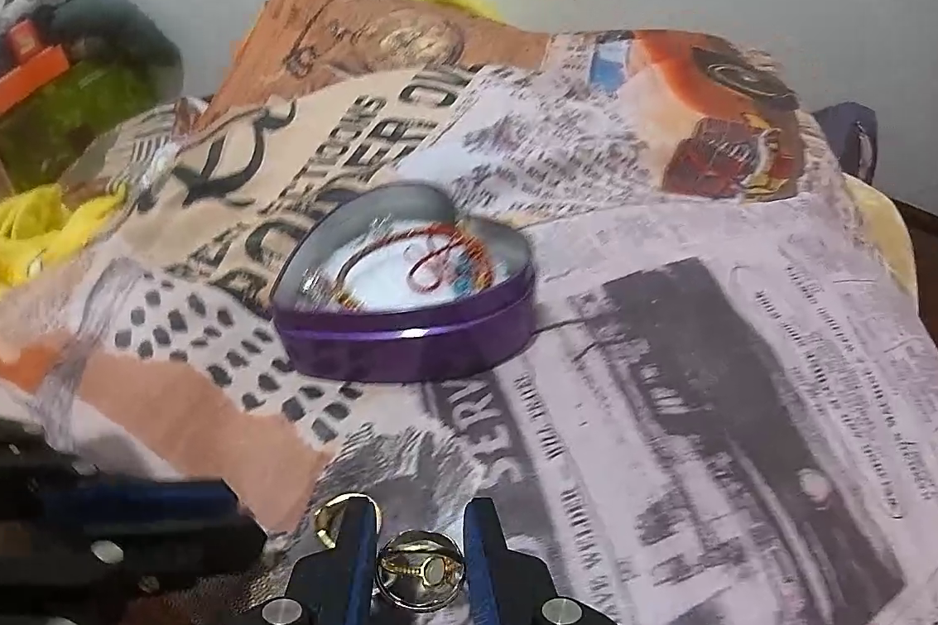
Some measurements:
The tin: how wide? Roughly 0.098 m
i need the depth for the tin Roughly 0.176 m
